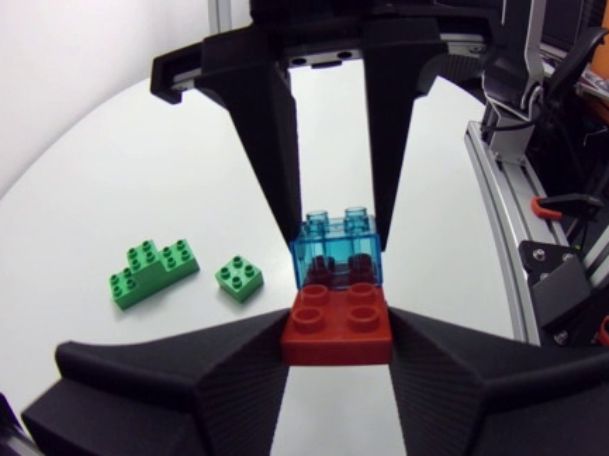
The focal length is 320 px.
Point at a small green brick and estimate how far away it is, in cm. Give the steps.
Location: (236, 276)
Edges: (225, 264), (254, 293)
Apparent size = sqrt((254 - 225)**2 + (293 - 264)**2) = 41 px
Real size ~ 3.7 cm
Distance from the camera = focal length * real size / apparent size = 320 * 3.7 / 41 = 28.9 cm
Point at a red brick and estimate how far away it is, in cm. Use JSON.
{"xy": [339, 323], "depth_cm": 9.3}
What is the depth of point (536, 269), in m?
0.256
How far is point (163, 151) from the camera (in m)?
0.451
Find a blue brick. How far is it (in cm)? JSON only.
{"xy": [335, 251], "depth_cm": 11.8}
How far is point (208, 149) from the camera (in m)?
0.452
